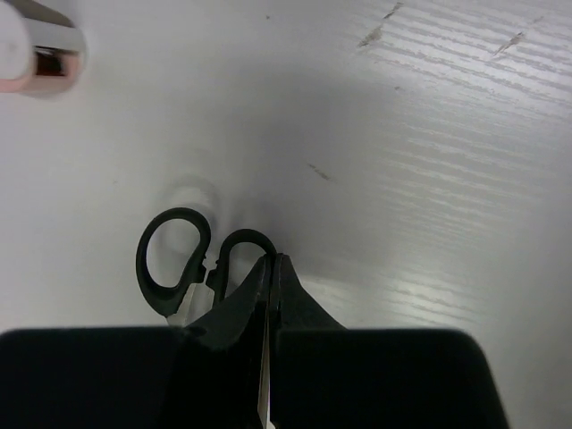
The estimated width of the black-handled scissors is 3cm.
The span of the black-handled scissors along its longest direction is 5cm.
